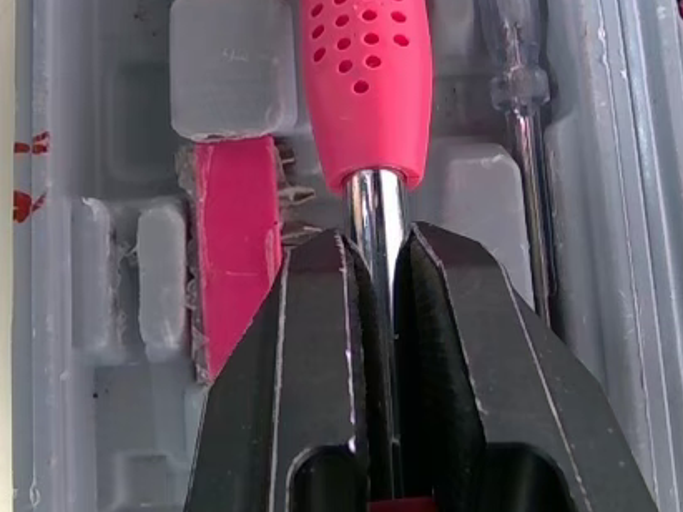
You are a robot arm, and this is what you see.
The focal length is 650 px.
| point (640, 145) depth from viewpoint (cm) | 12 |
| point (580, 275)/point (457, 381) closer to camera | point (457, 381) |
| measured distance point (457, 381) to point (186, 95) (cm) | 8 |
